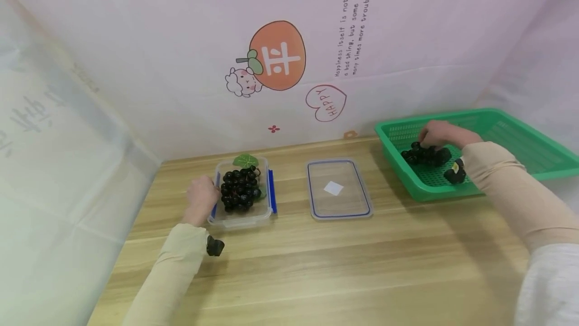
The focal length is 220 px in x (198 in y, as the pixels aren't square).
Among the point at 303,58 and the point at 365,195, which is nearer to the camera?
the point at 303,58

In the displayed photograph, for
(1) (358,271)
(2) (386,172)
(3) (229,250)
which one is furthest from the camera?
(2) (386,172)

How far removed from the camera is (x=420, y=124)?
60.6 cm

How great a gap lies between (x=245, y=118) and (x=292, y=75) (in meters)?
0.187

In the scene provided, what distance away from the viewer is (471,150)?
1.217ft

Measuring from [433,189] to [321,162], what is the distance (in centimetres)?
29.2

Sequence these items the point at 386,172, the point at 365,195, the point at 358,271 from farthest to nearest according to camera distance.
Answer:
1. the point at 386,172
2. the point at 365,195
3. the point at 358,271

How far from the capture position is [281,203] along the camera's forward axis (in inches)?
21.74

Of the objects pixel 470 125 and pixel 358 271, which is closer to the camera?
pixel 358 271

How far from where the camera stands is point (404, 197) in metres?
0.540

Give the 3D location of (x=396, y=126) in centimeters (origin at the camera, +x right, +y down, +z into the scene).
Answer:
(31.8, -11.3, 60.6)

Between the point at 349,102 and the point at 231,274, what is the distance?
0.553 m

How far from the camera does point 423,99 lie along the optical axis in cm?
63.3

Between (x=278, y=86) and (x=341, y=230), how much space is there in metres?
0.408

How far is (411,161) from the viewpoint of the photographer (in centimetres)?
54.9

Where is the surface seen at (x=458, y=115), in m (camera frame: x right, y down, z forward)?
(0.470, -0.141, 0.581)

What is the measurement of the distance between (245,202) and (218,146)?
267mm

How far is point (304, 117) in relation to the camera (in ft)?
2.053

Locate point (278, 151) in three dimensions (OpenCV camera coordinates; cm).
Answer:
(-1.8, -3.8, 70.0)

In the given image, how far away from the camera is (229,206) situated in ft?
1.726

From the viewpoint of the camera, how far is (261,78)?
51.1 centimetres

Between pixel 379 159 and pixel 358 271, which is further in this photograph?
pixel 379 159

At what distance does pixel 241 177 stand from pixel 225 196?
0.067 metres
